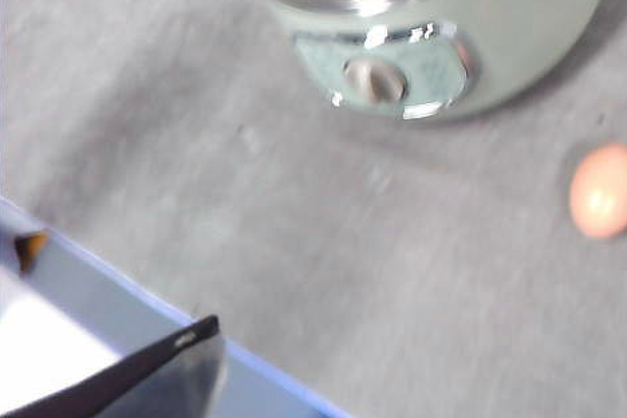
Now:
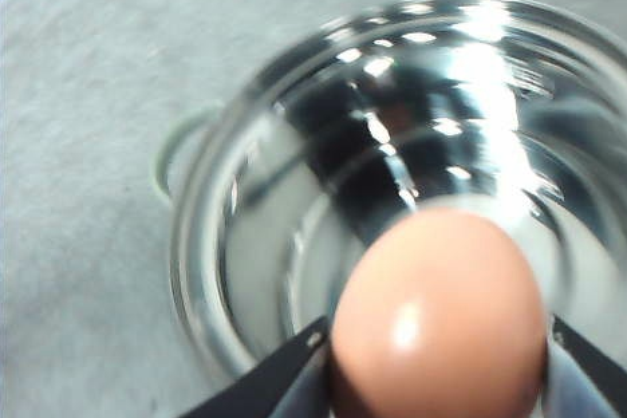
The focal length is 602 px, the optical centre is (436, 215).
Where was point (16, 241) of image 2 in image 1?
[111, 60]
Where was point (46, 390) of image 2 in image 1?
[158, 143]
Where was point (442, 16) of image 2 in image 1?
out of view
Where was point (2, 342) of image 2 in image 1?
[117, 124]
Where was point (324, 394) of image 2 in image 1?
on the gripper
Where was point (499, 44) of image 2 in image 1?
out of view
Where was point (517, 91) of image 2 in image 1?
out of view
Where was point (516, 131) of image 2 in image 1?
out of view
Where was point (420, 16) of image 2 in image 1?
out of view
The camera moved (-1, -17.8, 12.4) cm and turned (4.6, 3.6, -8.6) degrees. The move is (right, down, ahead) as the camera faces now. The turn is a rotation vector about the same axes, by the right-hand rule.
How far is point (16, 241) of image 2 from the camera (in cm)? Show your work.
In image 1: (111, 60)
Lens distortion: small
Without the rotation = (111, 60) rotated by (-4.6, -3.6, 8.6) degrees = (92, 56)
Disparity in y = 56 − 241 = -185 px
Pixels from centre = 56 − 215 = -159 px
Depth = (focal length × move down − pixels from centre × move ahead) ÷ disparity = (602 × (-17.8) − (-159) × 12.4) ÷ (-185) = (-10715.6 − (-1971.6)) ÷ (-185) = -8744 ÷ (-185) = 47.3 cm
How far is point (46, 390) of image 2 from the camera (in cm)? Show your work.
In image 1: (158, 143)
Lens distortion: small
Without the rotation = (158, 143) rotated by (-4.6, -3.6, 8.6) degrees = (124, 146)
Disparity in y = 146 − 390 = -244 px
Pixels from centre = 146 − 215 = -69 px
Depth = (focal length × move down − pixels from centre × move ahead) ÷ disparity = (602 × (-17.8) − (-69) × 12.4) ÷ (-244) = (-10715.6 − (-855.6)) ÷ (-244) = -9860 ÷ (-244) = 40.4 cm
